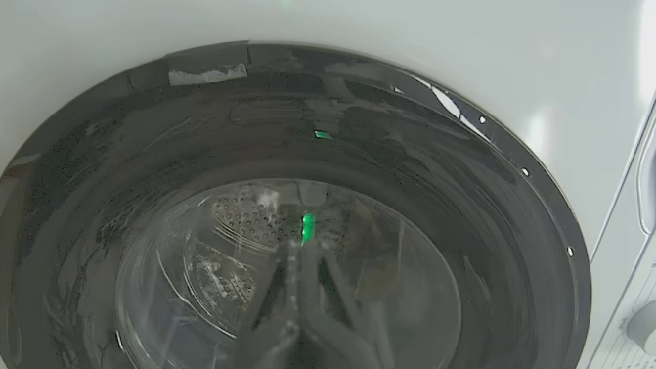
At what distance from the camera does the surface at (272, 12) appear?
About 0.303 m.

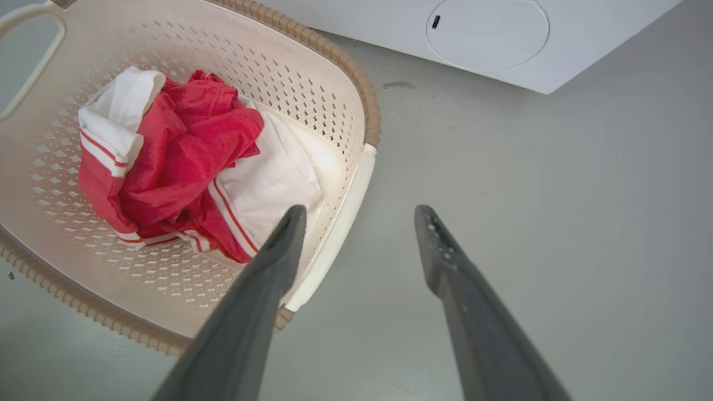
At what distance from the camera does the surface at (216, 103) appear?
About 0.308 m.

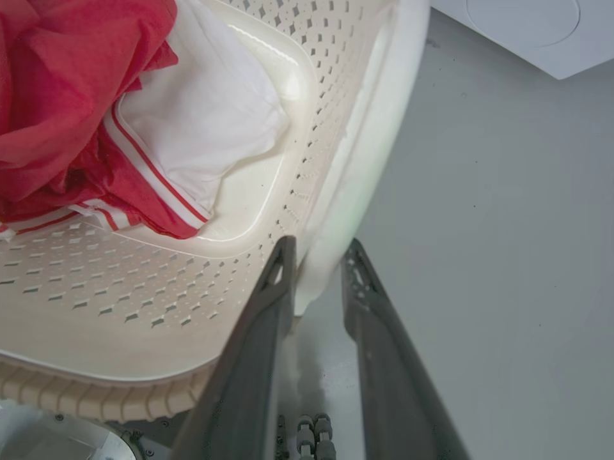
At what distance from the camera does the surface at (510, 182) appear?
About 0.433 m.

